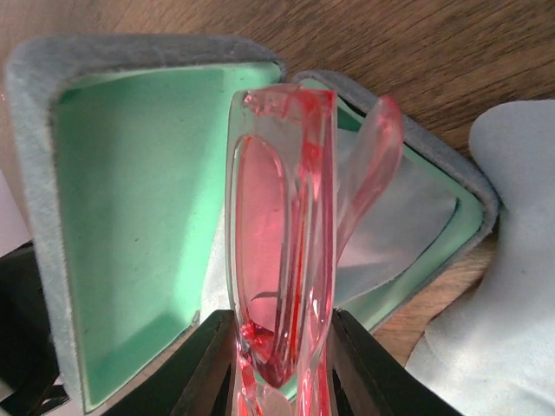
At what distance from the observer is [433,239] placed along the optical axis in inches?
4.06

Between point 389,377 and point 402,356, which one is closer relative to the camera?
point 389,377

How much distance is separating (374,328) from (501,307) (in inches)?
1.82

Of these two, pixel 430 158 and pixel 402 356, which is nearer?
pixel 430 158

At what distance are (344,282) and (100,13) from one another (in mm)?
200

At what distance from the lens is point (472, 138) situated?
88 mm

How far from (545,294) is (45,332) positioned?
0.19 metres

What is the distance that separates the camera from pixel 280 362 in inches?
3.58

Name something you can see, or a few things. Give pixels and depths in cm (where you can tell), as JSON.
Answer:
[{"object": "open blue-grey case", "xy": [129, 216]}, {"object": "red-lensed sunglasses", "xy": [282, 234], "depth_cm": 9.3}, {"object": "pale cloth", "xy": [400, 234], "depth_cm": 11.0}]

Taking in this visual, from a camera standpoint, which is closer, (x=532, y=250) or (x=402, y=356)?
(x=532, y=250)

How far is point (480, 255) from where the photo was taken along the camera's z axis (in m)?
0.10

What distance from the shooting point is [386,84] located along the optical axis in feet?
0.32

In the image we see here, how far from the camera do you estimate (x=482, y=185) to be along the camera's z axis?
0.09 metres

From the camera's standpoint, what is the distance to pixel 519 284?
91 mm

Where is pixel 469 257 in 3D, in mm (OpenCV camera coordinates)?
(57, 15, 98)

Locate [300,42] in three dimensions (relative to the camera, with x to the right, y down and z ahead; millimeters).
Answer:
(8, -56, 113)

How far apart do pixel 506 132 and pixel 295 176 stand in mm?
53

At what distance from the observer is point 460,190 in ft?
0.30
